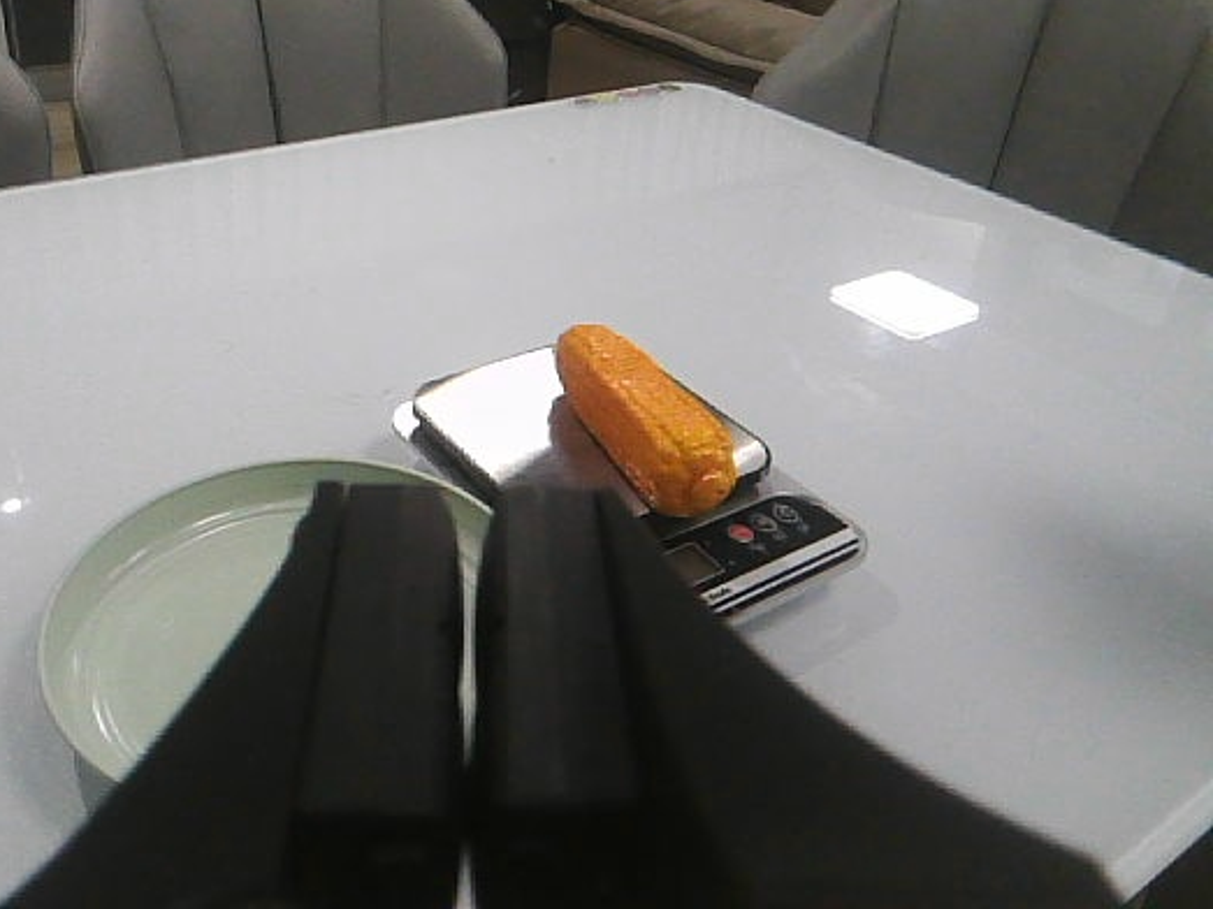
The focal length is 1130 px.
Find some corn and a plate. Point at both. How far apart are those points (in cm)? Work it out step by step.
Corn: pixel (664, 439), depth ~ 48.9 cm
Plate: pixel (154, 601), depth ~ 47.5 cm
Gap across the image ~ 22.5 cm
Depth gap = 48.9 - 47.5 = 1.4 cm
Total distance = sqrt(gap across the image**2 + depth gap**2) = sqrt(22.5**2 + 1.4**2) = 22.5 cm
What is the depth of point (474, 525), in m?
0.508
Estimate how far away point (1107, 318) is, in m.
0.777
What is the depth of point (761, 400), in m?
0.663
